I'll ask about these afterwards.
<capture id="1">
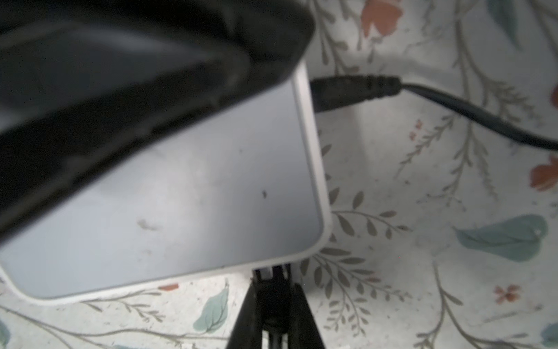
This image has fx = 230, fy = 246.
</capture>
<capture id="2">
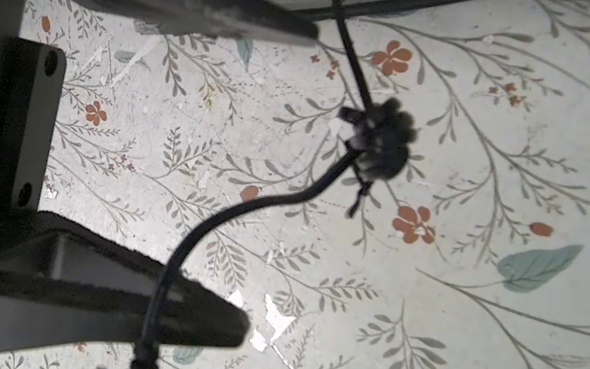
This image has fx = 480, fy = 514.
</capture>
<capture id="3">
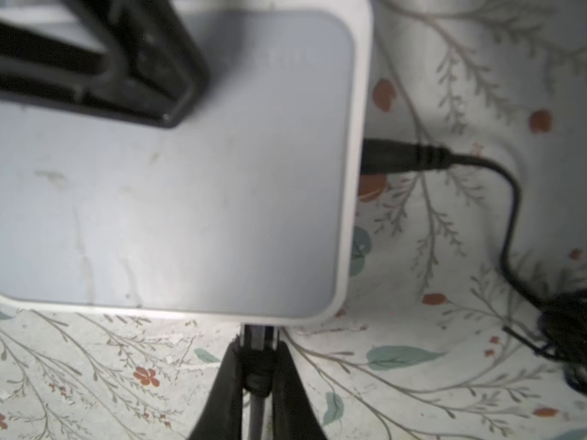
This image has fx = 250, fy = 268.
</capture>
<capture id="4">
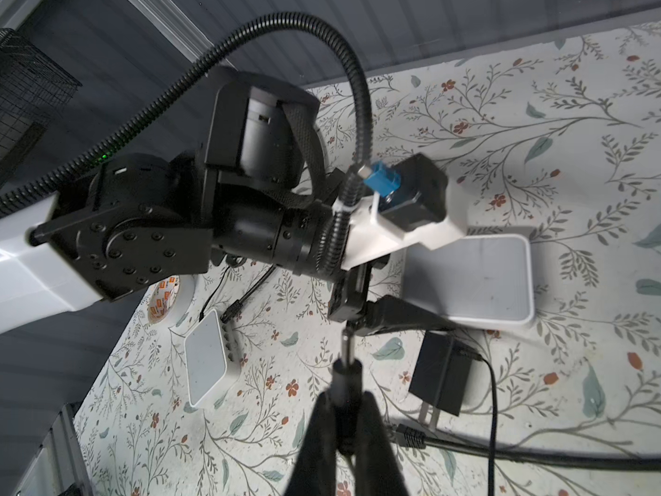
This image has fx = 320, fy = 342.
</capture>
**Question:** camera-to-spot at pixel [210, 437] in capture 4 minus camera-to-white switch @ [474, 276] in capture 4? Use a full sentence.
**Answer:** How much farther the spot at pixel [210, 437] in capture 4 is than the white switch @ [474, 276] in capture 4 from the camera: 148 mm.

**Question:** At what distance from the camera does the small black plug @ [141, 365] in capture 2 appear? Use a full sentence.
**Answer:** From the lens, the small black plug @ [141, 365] in capture 2 is about 89 mm away.

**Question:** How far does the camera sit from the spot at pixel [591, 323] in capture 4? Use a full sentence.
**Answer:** The camera depth at the spot at pixel [591, 323] in capture 4 is 218 mm.

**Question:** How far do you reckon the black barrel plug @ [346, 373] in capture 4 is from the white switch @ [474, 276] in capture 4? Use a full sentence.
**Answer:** The black barrel plug @ [346, 373] in capture 4 and the white switch @ [474, 276] in capture 4 are 204 mm apart.

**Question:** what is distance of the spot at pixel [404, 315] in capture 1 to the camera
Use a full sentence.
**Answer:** The distance between the lens and the spot at pixel [404, 315] in capture 1 is 104 mm.

